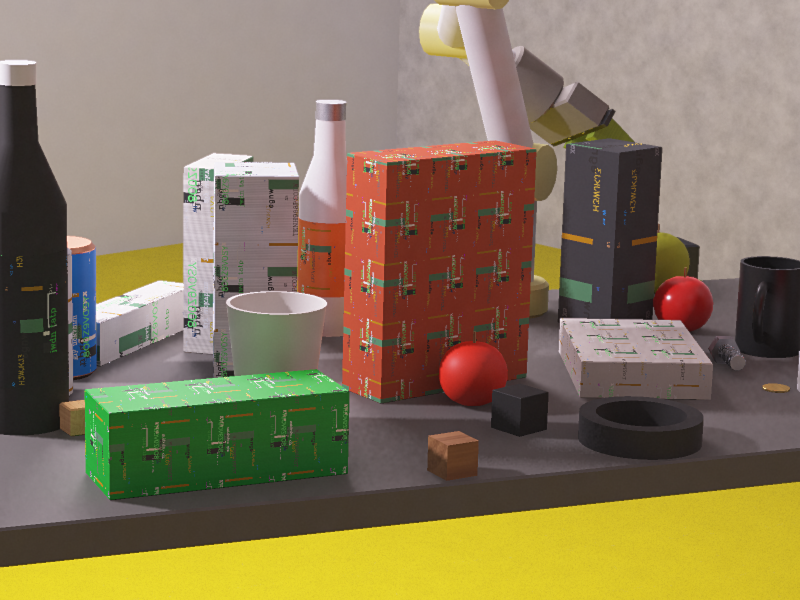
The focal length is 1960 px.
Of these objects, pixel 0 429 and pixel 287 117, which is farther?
pixel 287 117

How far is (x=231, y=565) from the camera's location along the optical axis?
3079 mm

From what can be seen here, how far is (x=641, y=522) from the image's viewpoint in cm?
332.9

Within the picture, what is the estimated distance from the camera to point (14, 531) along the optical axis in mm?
1395

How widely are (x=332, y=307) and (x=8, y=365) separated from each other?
43.7 centimetres

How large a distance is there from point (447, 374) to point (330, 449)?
0.708 ft

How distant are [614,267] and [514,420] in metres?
0.38

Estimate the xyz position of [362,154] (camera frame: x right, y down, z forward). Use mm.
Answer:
(-33, -127, 1715)

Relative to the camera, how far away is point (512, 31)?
559.5cm

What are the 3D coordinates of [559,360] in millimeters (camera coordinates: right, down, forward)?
(154, 58, 1889)

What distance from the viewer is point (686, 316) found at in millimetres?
1986

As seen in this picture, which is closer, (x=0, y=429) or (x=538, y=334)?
(x=0, y=429)

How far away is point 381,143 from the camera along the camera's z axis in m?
5.97

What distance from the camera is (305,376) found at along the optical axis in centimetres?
155.3

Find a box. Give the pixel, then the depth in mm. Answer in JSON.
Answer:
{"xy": [215, 433], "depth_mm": 1478}

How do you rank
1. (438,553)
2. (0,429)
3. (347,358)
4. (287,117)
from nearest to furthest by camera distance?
(0,429) < (347,358) < (438,553) < (287,117)

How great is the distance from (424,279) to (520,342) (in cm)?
13.5

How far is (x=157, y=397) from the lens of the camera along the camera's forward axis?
148.3 cm
